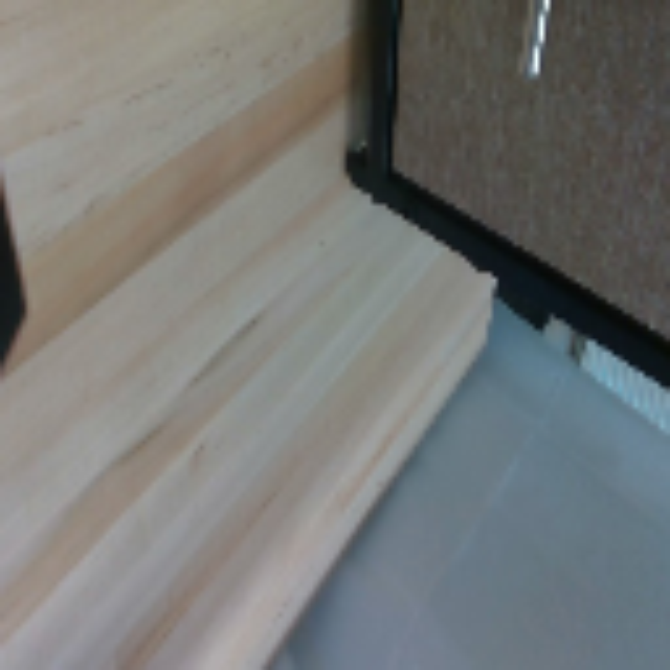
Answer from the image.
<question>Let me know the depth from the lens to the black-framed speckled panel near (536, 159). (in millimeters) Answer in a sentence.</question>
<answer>In this image, the depth of the black-framed speckled panel near (536, 159) is roughly 352 millimeters.</answer>
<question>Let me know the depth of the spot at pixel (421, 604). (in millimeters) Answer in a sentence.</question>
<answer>In this image, the depth of the spot at pixel (421, 604) is roughly 645 millimeters.</answer>
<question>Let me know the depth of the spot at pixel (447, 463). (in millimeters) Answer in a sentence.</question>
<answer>In this image, the depth of the spot at pixel (447, 463) is roughly 745 millimeters.</answer>
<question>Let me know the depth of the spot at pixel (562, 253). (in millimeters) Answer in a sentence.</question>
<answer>In this image, the depth of the spot at pixel (562, 253) is roughly 361 millimeters.</answer>
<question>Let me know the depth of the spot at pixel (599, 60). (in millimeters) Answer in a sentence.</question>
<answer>In this image, the depth of the spot at pixel (599, 60) is roughly 314 millimeters.</answer>
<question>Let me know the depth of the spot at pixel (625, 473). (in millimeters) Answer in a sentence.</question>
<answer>In this image, the depth of the spot at pixel (625, 473) is roughly 746 millimeters.</answer>
